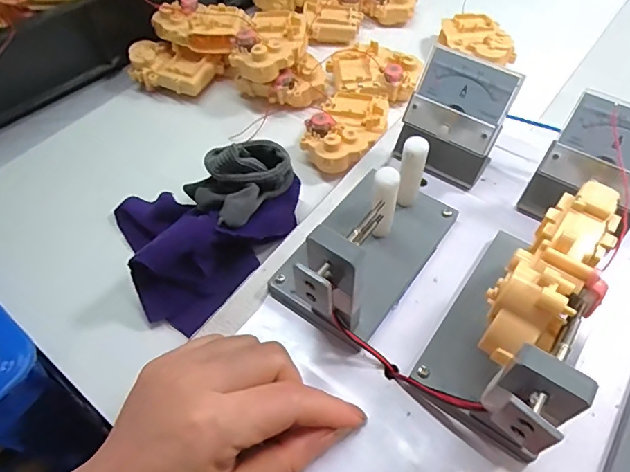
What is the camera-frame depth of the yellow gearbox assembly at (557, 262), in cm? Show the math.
Edges: (620, 196), (491, 359)
Real span parallel to the image plane ≈ 9.6 cm
Apparent span = √((620 − 491)² + (359 − 196)²) = 208 px
Focal length ≈ 450 px
Distance = focal length × real span ÷ apparent span = 450 × 9.6 ÷ 208 = 20.8 cm
